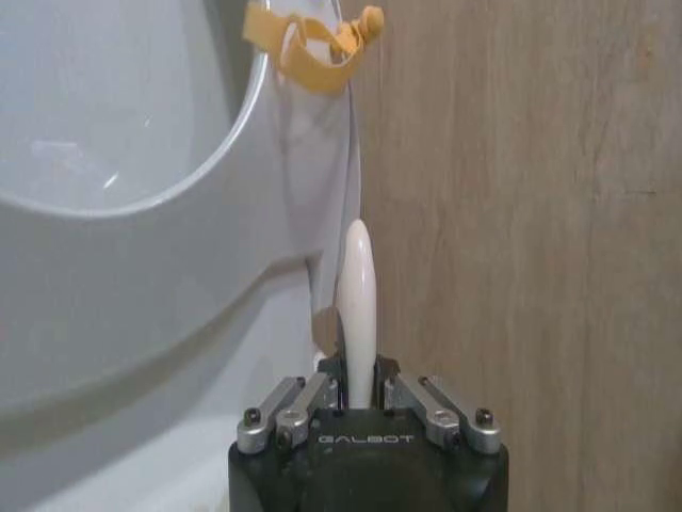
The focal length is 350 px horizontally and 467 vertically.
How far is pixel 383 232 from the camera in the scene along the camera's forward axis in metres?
0.542

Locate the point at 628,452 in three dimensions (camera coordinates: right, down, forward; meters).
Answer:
(0.321, 0.163, 0.396)

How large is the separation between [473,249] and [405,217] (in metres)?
0.105

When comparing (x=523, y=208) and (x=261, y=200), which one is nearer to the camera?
(x=261, y=200)

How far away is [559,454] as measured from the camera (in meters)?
0.433

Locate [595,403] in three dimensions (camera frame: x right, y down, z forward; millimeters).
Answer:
(292, 125, 409)

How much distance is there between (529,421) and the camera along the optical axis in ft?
1.473

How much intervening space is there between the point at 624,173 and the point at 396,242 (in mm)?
280

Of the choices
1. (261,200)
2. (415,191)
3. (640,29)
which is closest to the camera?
(261,200)

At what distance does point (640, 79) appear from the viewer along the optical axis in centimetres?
36.4

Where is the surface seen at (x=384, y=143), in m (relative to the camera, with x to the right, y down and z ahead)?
(0.055, -0.138, 0.529)

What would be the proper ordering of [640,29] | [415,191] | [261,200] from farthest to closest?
[415,191]
[640,29]
[261,200]

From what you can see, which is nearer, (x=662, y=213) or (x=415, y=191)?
(x=662, y=213)

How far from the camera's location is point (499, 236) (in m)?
0.452

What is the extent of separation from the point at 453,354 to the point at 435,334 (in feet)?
0.108

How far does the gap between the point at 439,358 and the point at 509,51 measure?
32.1 centimetres

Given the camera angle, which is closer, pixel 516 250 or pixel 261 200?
pixel 261 200

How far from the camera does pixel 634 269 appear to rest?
14.92 inches

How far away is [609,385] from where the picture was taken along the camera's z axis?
1.313ft

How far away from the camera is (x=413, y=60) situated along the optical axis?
0.495 metres

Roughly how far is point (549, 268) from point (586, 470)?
7.46 inches

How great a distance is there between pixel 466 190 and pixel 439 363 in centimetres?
19.0

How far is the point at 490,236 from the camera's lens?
45.7 centimetres
